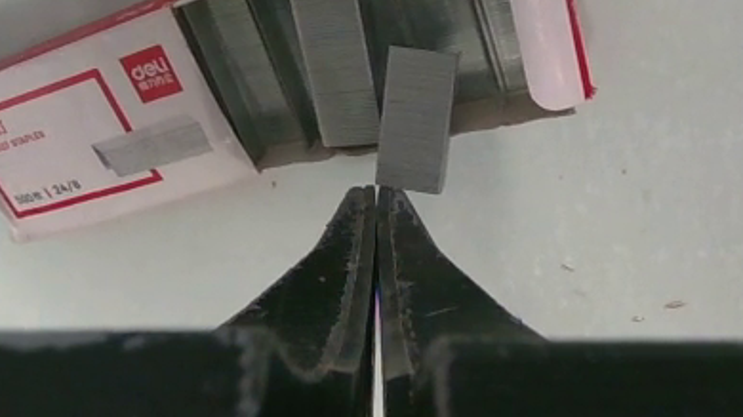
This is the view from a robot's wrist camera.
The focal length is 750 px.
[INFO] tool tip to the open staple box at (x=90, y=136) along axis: 1.2 cm
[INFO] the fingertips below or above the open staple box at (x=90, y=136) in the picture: below
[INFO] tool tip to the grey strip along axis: 0.6 cm
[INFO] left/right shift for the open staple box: left by 5.9 cm
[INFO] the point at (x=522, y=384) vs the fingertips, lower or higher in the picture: lower
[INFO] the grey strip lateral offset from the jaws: right by 0.7 cm
